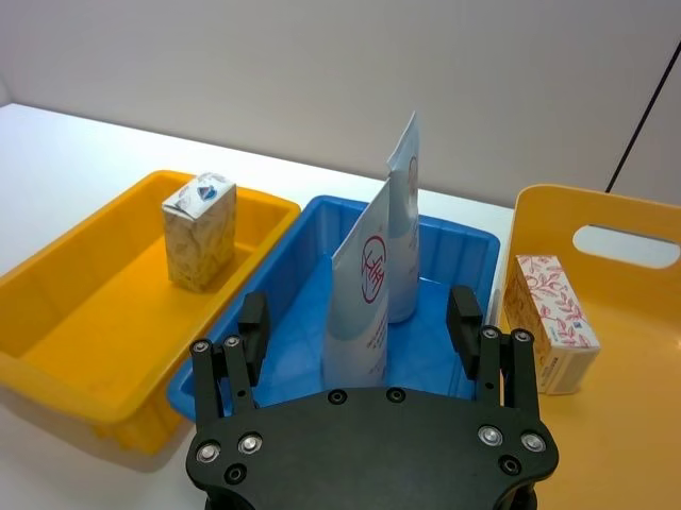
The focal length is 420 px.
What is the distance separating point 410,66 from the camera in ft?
1.530

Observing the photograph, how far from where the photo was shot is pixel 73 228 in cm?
35.5

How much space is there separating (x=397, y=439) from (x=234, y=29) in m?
0.532

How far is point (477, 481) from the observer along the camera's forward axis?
9.3 centimetres

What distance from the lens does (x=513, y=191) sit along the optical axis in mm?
521

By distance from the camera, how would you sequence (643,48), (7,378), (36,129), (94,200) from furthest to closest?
(36,129) > (94,200) > (643,48) > (7,378)

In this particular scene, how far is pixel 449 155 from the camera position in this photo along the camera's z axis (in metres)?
0.519

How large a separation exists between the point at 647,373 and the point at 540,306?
12.1 centimetres

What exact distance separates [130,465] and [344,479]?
0.256 meters

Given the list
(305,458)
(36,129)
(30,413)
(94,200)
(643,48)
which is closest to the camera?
(305,458)

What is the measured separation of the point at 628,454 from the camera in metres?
0.292

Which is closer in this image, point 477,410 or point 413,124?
point 477,410

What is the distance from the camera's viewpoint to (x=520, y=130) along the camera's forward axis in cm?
47.1

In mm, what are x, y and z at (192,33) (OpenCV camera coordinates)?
(-191, -279, 525)

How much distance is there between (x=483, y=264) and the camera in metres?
0.359

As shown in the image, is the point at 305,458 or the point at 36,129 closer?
the point at 305,458

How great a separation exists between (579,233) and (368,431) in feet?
1.510

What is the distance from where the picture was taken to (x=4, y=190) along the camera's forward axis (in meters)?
0.520

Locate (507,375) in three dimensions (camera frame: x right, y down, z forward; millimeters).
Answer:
(57, 42, 143)

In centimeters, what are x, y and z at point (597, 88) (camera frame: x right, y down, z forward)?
(26.0, -16.8, 42.1)

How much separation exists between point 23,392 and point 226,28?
445 mm
